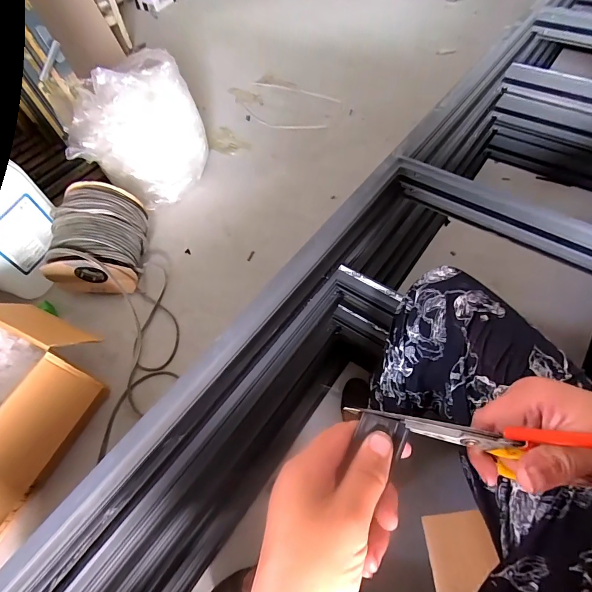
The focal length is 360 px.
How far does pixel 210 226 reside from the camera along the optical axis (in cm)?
134.5

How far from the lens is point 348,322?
0.827 m

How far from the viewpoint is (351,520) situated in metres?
0.185

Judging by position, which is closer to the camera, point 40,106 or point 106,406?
point 106,406

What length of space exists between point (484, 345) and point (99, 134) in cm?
124.3

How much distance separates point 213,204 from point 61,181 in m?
0.620

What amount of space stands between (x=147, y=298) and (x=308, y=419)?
662 millimetres

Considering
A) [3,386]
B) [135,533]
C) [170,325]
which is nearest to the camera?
[135,533]

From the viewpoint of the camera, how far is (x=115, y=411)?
931mm

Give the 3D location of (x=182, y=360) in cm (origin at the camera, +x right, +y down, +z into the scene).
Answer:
(-33.1, 18.7, 104.7)

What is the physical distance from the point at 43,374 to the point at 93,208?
0.524 meters

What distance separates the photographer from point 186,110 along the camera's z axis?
51.58 inches

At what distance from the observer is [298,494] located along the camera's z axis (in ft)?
0.653

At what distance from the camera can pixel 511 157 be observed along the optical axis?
4.557ft

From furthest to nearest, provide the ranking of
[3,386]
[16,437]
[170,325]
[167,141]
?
[167,141], [170,325], [3,386], [16,437]

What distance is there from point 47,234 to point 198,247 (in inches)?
17.98

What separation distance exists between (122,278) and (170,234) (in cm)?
27.5

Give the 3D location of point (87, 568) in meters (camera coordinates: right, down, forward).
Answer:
(-0.306, 0.400, 0.529)

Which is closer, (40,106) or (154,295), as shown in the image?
(154,295)

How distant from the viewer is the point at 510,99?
1.218 metres

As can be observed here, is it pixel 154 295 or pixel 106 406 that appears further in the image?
pixel 154 295

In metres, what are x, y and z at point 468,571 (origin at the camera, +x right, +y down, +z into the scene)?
(0.223, 0.357, 0.467)

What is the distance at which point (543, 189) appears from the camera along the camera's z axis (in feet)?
4.385
